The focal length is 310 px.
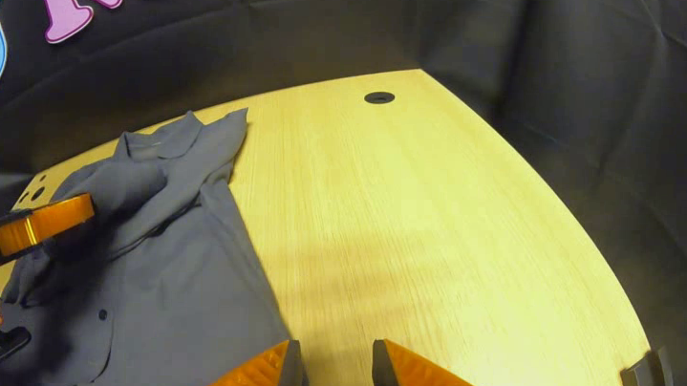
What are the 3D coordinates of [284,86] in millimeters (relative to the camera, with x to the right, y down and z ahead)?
(-125, -264, 620)

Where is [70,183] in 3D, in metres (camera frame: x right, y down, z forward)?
(-0.532, -0.035, 0.421)

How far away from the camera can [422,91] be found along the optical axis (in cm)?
54.3

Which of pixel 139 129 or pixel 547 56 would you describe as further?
pixel 139 129

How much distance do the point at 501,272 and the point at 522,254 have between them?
34mm

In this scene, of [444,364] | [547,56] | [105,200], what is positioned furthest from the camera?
[547,56]

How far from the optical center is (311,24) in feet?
1.64

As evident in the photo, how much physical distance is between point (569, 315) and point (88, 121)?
91.0cm

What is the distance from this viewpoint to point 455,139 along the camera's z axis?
406mm

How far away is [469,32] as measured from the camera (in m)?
0.54

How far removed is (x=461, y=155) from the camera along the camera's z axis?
0.38 metres

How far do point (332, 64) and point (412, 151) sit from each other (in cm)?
33.7

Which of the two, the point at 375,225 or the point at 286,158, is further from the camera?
the point at 286,158

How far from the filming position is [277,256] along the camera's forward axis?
0.29 metres

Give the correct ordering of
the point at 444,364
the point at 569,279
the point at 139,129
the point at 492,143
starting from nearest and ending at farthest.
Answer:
1. the point at 444,364
2. the point at 569,279
3. the point at 492,143
4. the point at 139,129

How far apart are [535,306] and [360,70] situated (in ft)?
1.97

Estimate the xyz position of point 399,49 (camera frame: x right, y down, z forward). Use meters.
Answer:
(0.125, -0.355, 0.592)

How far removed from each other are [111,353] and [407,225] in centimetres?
34.2

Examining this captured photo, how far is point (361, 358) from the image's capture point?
0.20 meters

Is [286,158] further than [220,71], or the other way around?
[220,71]

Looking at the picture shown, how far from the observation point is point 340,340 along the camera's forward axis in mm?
214

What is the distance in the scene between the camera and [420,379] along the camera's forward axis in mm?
97

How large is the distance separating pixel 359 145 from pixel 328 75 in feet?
0.98
